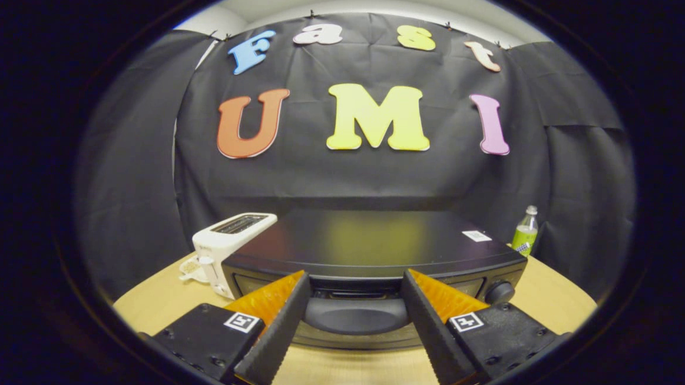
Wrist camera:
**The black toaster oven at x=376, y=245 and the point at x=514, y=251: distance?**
17.0 cm

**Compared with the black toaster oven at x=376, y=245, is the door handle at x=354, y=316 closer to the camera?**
Yes

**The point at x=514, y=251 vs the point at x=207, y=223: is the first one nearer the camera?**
Yes

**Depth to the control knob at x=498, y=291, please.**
11.2 cm

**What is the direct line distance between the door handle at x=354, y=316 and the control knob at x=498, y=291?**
14.8 cm

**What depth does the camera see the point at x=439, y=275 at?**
12.9 cm

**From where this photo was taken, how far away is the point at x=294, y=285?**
11.7 cm

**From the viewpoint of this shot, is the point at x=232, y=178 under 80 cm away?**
Yes

